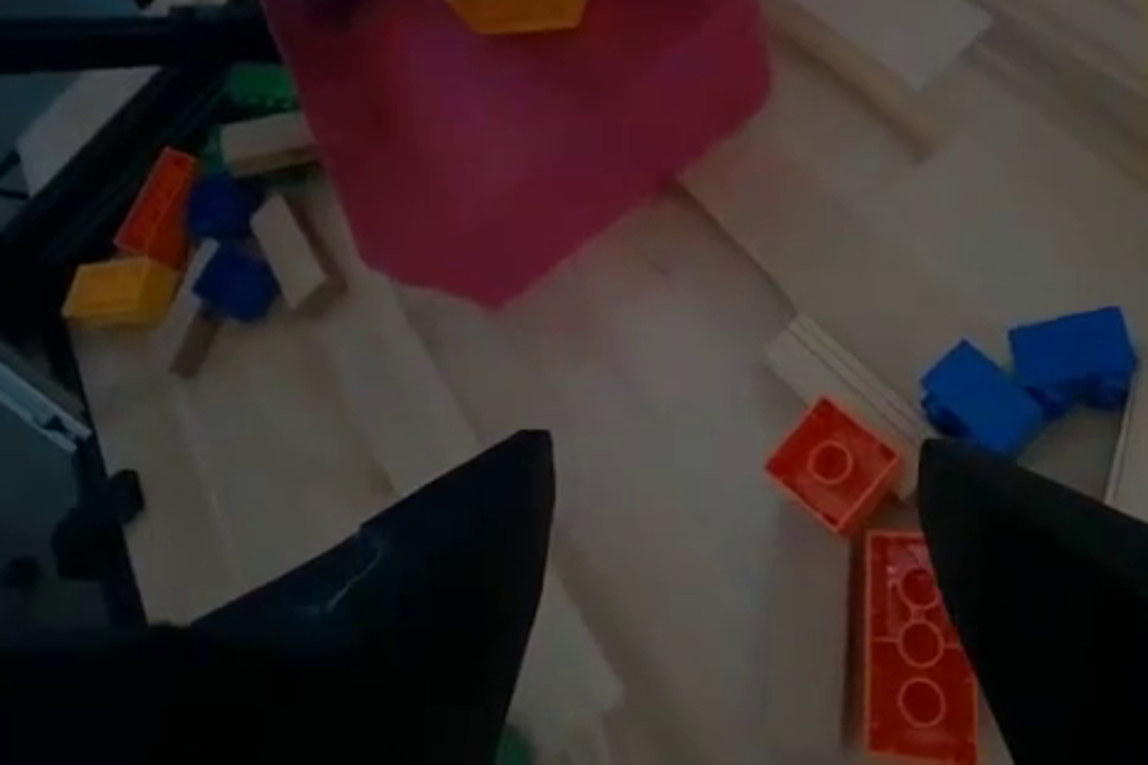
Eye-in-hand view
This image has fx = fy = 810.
Measured in 3D, the distance from the small red brick at pixel <838, 472> to the long red brick at pixel <922, 640> is 54 millimetres.
The real-world width of the small red brick at pixel <838, 472> is close to 35 millimetres.
